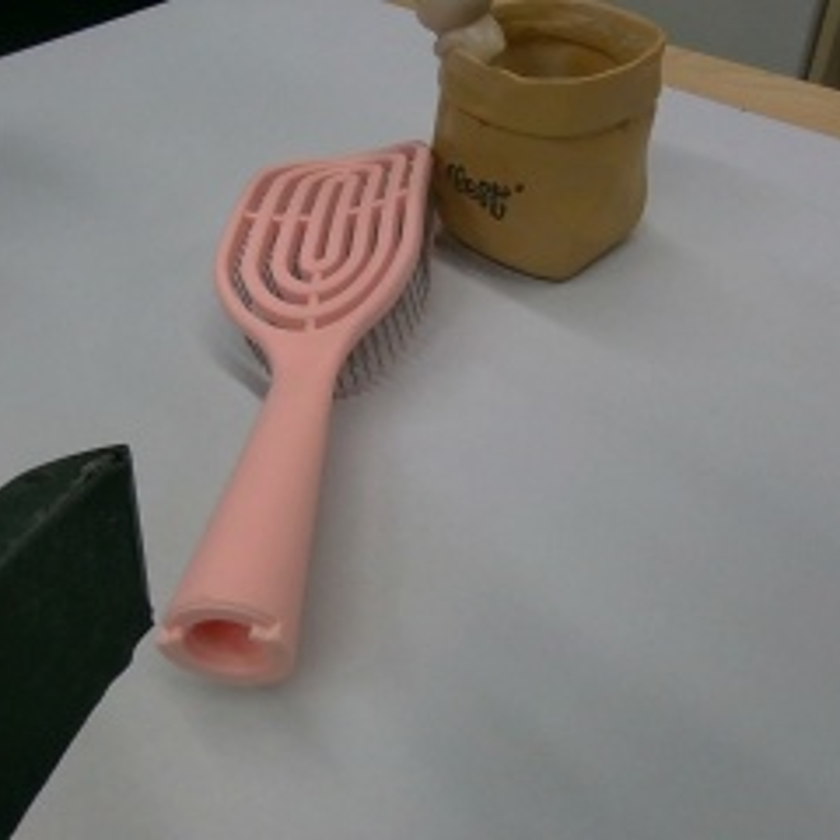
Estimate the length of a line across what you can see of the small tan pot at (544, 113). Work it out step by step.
True size ≈ 7.5 cm
Opposite edges: (435, 125), (644, 150)
Apparent size = √((644 - 435)² + (150 - 125)²) = 210 px
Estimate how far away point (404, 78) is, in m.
0.427
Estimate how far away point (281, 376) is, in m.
0.227
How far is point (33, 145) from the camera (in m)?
0.395
